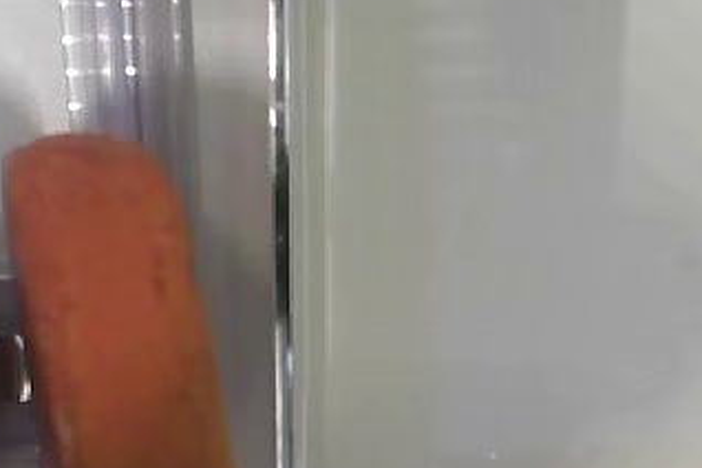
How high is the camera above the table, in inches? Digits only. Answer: 7.6
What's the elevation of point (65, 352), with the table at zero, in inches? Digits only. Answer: 3.5
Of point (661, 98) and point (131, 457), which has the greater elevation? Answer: point (131, 457)
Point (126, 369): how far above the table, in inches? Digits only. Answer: 3.5
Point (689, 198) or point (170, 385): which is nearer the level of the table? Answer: point (689, 198)
